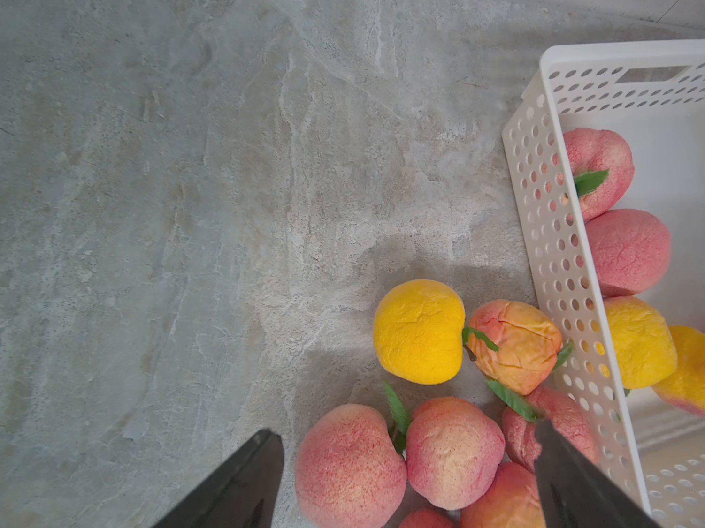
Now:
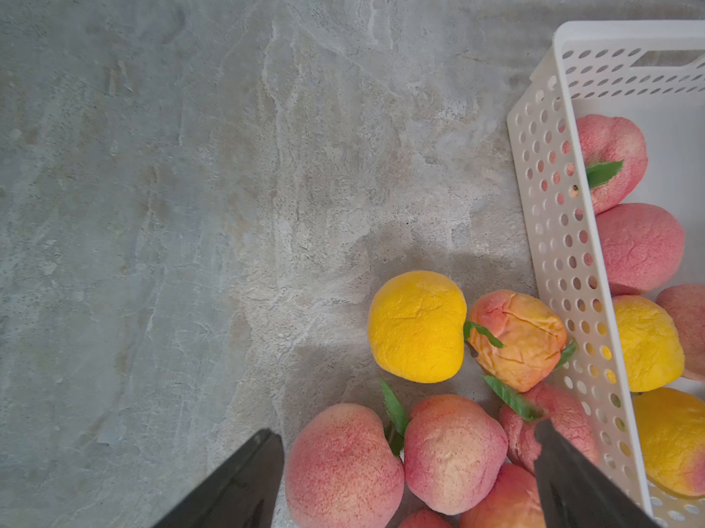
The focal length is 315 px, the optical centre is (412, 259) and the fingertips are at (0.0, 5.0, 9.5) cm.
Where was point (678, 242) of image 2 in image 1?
[665, 244]
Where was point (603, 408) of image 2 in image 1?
[600, 402]
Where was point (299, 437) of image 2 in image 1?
[308, 434]
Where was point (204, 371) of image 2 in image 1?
[222, 372]
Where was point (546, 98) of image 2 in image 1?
[536, 114]
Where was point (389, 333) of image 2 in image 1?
[392, 336]
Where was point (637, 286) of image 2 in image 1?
[628, 287]
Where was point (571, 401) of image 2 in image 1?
[570, 401]
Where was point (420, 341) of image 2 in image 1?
[421, 343]
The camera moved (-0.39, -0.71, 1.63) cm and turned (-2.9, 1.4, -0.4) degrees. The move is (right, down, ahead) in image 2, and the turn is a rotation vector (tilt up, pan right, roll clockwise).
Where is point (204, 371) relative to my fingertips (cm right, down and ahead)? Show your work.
In image 1: (222, 372)
Lens distortion: small, but non-square pixels can throw off triangulation
Estimated depth ≈ 21.8 cm
Right of the camera ≈ -14.3 cm
Down from the camera ≈ 7.3 cm
From the fingertips = (right, down, depth) - fingertips = (-14.3, 7.3, 21.8) - (0.0, 5.0, 9.5) = (-14.3, 2.3, 12.3) cm
Between the fingers? no
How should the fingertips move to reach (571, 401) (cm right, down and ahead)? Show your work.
In image 1: (570, 401)
Lens distortion: small
With the camera's turn undone = (570, 401) rotated by (2.9, -1.4, 0.4) degrees = (556, 382)
Parallax in y = 382 - 401 = -19 px
Pixels from centre = 382 - 259 = 123 px
Depth = (focal length × move down - pixels from centre × move ahead) / parallax = (315 × (-0.71) - 123 × 1.63) / (-19) = (-223.65 - 200.49) / (-19) = -424.14 / (-19) = 22.3 cm
Right of the camera ≈ 11.3 cm
Down from the camera ≈ 9.4 cm
From the fingertips = (right, down, depth) - fingertips = (11.3, 9.4, 22.3) - (0.0, 5.0, 9.5) = (11.3, 4.4, 12.8) cm
Between the fingers? no
